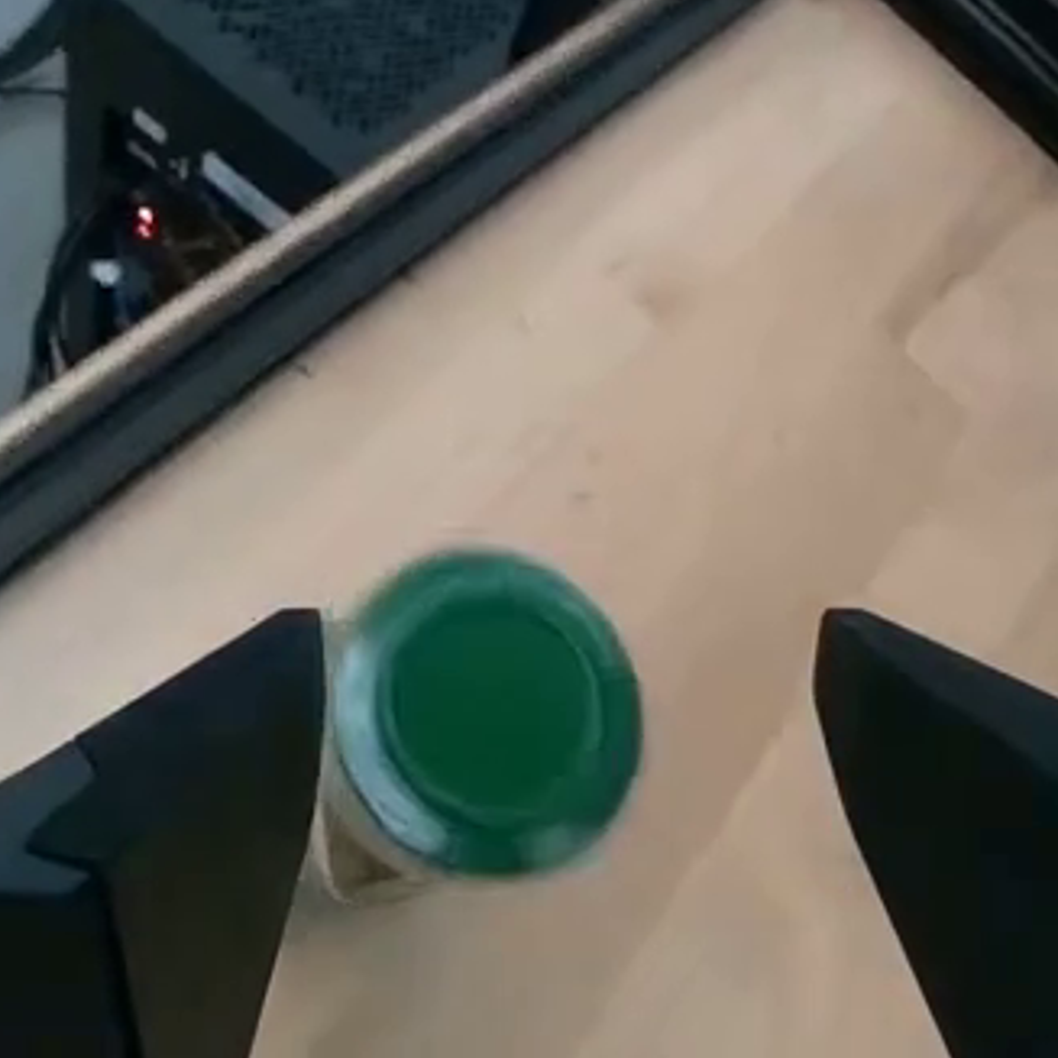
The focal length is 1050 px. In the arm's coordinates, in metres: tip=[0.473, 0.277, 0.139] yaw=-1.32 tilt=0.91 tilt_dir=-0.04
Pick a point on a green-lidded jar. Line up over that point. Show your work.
Green-lidded jar: pixel (473, 723)
Spot straight below the gripper: (469, 747)
Offset right in the picture ≈ 0.001 m
Offset up in the picture ≈ 0.003 m
Picture right, in the arm's axes = (cos(yaw), sin(yaw)) = (cos(-1.32), sin(-1.32)) = (0.248, -0.969)
Picture up, in the arm's axes = (-sin(yaw), cos(yaw)) = (0.969, 0.248)
Move = offset right · picture right + offset up · picture up = 0.001 · (0.248, -0.969) + 0.003 · (0.969, 0.248) = (0.003, 0.000) m
New position = tip + move = (0.473, 0.277) + (0.003, 0.000) = (0.476, 0.277) m
Length of the move = √(0.003² + 0.000²) = 0.003 m
Lined up before the move (within 0.02 m)? 0.003 < 0.02, so yes
